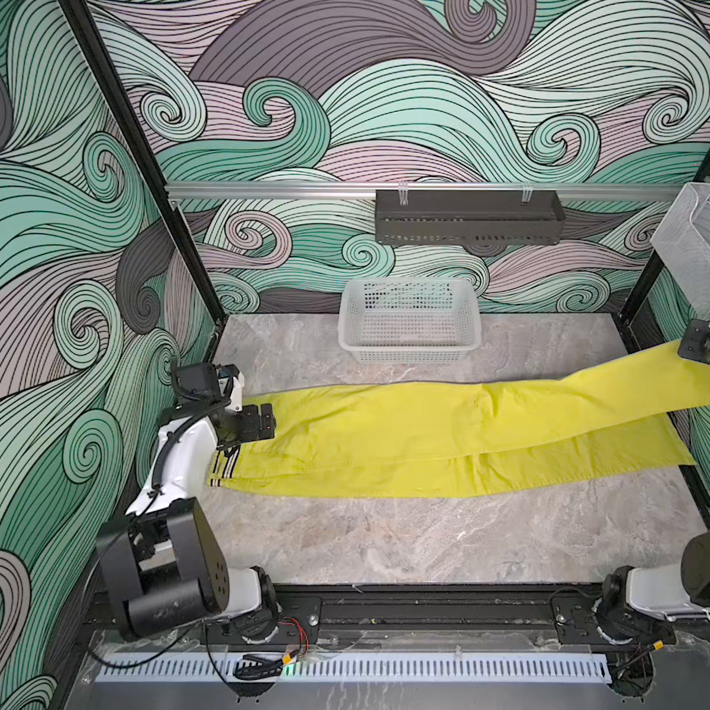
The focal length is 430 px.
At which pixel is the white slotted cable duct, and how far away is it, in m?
(155, 667), 0.711 m
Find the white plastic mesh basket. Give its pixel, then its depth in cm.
(386, 321), 121.4 cm
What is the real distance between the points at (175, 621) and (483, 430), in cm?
68.6
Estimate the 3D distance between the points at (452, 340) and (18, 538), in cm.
93.2
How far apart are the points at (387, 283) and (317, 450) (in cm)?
49.6
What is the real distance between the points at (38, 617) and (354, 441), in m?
0.581
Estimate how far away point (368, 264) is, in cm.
115.5
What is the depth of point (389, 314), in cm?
123.6
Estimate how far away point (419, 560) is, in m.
0.819
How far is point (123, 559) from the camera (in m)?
0.412
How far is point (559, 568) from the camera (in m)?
0.811
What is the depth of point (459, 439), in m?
0.967
